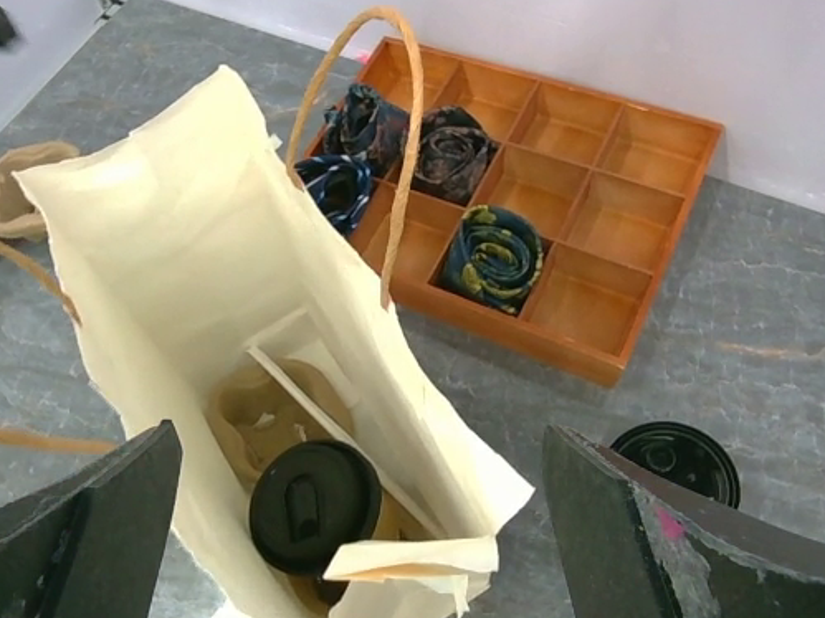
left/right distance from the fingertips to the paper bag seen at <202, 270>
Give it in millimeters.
Left 99 mm.

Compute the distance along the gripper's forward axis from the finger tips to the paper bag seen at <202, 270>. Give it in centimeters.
Approx. 21.8 cm.

